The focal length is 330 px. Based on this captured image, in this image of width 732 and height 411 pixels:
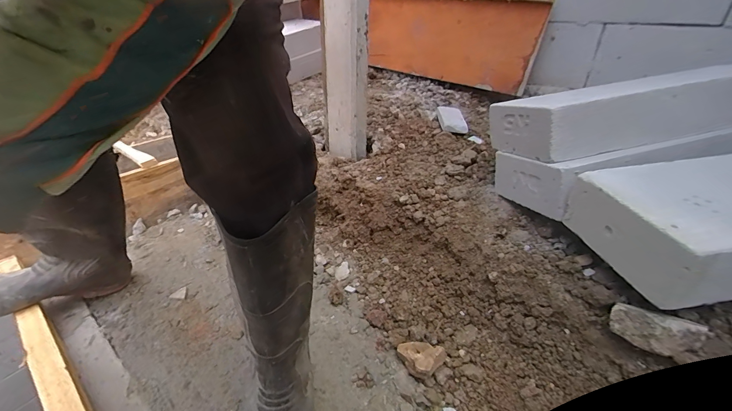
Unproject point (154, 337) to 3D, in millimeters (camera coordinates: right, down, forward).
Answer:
(-390, 245, 611)

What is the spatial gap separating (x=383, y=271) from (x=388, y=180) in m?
0.221

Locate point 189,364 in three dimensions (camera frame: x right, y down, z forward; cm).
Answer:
(-30.1, 27.0, 56.2)

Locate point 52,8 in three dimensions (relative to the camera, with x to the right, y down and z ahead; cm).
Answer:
(-16.2, -10.2, 17.1)

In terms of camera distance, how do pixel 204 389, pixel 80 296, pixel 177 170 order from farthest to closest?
pixel 177 170 > pixel 80 296 > pixel 204 389

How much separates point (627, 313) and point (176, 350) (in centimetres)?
71.4

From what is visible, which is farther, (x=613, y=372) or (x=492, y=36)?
(x=492, y=36)

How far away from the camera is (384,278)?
0.726 m

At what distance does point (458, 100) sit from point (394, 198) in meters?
0.632

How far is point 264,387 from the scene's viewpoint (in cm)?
41.0

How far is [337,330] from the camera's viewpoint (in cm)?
61.6

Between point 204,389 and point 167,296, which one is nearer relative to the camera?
point 204,389

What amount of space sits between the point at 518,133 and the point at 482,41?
680 millimetres

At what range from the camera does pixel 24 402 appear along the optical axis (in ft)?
4.903

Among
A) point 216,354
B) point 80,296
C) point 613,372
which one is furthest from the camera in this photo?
point 80,296

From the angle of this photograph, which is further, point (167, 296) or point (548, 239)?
point (167, 296)

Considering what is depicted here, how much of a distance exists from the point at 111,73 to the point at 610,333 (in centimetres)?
63.5

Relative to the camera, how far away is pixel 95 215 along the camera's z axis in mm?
612

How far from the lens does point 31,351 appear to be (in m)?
0.511

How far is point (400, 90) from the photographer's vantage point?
52.30 inches

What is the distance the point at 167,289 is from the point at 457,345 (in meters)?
0.608

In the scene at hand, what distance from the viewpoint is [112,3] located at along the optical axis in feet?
0.574

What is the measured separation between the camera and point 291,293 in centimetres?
36.0
